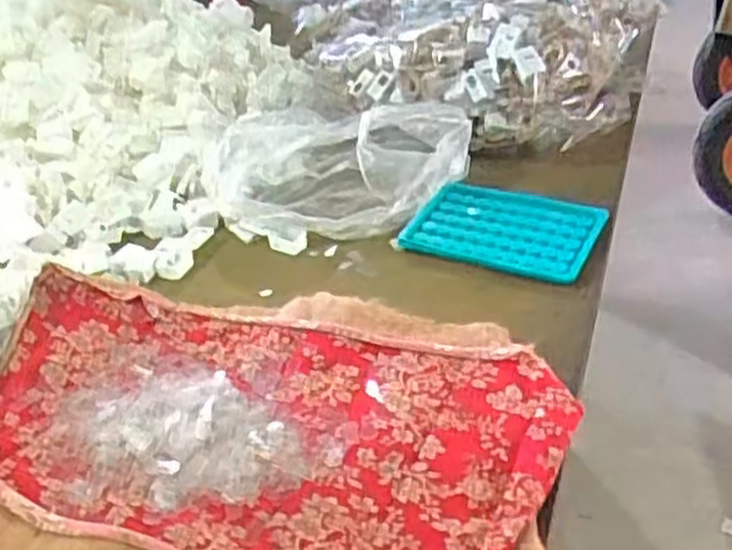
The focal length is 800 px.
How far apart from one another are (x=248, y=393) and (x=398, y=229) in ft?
0.634

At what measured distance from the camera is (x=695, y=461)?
1254 mm

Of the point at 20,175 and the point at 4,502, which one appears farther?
the point at 20,175

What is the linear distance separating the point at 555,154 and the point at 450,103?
100mm

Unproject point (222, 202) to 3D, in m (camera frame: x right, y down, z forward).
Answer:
(-0.110, -0.056, 0.614)

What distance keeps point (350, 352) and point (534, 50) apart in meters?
0.306

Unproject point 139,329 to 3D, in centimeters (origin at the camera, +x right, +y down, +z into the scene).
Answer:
(-14.6, 3.5, 51.3)

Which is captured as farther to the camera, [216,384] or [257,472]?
[216,384]

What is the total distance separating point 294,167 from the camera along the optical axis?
0.648 meters

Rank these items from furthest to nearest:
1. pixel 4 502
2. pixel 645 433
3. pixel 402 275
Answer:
pixel 645 433, pixel 402 275, pixel 4 502

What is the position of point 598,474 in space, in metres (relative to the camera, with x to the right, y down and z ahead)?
(0.363, 0.312, 1.248)

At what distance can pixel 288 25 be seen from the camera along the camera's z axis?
934 mm

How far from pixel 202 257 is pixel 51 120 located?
0.195 metres

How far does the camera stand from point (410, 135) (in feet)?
2.160

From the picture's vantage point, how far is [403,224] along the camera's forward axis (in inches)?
23.31

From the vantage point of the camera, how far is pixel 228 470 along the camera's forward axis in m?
0.412

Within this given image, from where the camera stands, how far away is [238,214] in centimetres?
60.3

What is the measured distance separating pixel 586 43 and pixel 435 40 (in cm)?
12.4

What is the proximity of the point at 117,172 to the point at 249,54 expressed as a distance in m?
0.201

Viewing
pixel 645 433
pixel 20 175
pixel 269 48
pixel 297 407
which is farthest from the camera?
pixel 645 433

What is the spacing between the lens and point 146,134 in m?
0.672

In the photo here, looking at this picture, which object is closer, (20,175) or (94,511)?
(94,511)

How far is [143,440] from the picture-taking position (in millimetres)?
428
